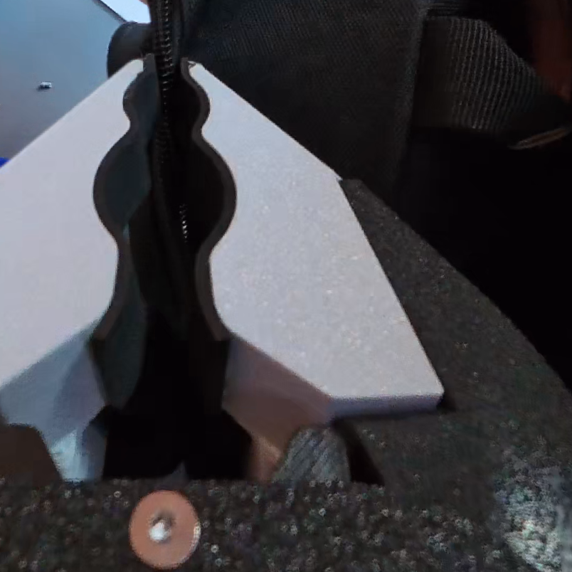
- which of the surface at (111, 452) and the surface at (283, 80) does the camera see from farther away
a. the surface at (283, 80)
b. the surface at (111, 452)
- b.
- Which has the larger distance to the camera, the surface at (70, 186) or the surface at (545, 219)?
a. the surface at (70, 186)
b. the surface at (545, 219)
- b.
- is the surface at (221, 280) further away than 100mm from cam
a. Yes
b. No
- b.
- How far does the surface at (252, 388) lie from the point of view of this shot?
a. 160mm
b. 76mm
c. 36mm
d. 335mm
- b.
